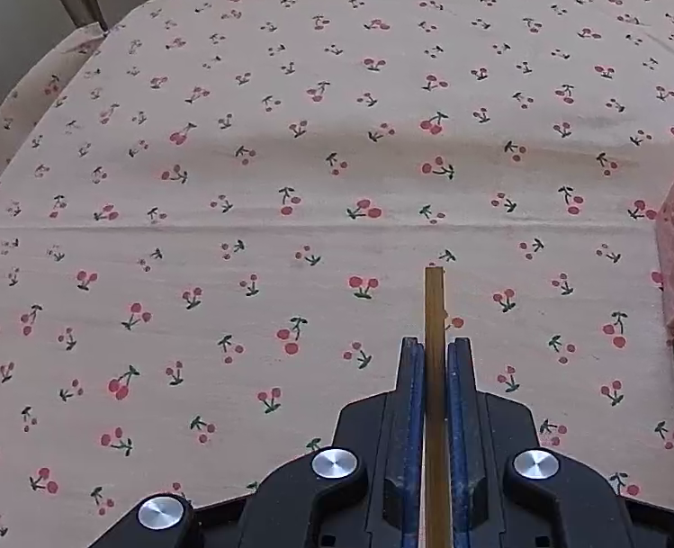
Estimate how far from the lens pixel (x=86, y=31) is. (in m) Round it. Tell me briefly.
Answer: 0.45 meters, roughly.
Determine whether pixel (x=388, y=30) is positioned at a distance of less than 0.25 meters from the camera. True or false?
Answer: false
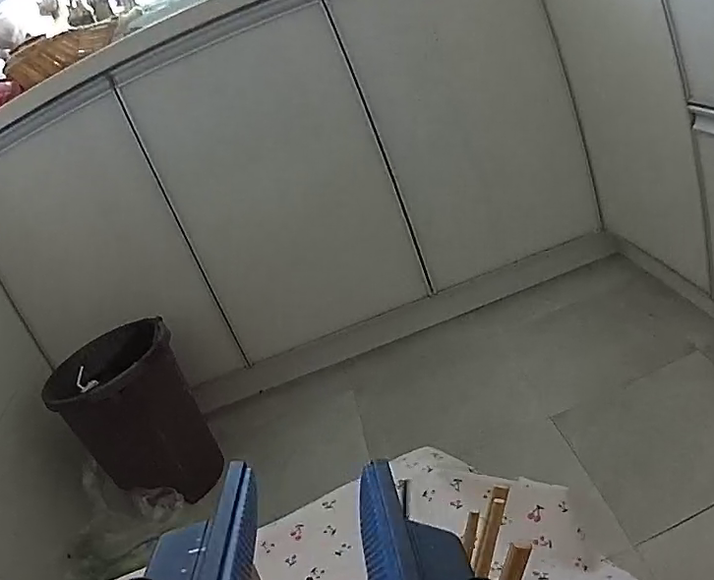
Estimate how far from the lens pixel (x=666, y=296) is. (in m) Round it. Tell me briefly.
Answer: 1.09 meters, roughly.
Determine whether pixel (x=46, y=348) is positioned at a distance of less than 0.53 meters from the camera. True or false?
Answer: false
